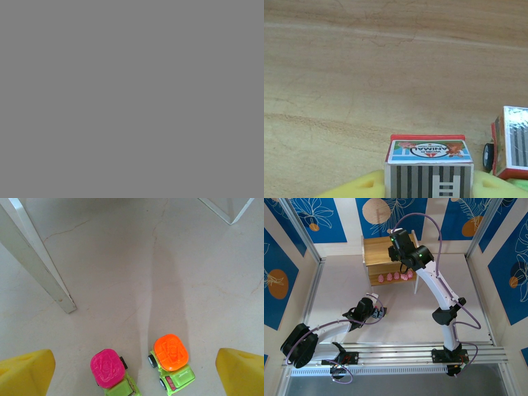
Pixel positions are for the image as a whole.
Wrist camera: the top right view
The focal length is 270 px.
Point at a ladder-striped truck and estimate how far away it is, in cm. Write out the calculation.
Location: (428, 192)
Edge pixels: (386, 192), (470, 193)
Span in the image = √((470 - 386)² + (193 - 192)²) = 84 px
Real span ≈ 2.4 cm
Distance = focal length · real span / span in the image = 270 · 2.4 / 84 = 7.7 cm
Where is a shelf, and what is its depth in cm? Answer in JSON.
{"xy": [345, 62], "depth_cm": 17.7}
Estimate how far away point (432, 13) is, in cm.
20.0
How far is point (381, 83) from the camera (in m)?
0.169
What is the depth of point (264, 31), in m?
0.192
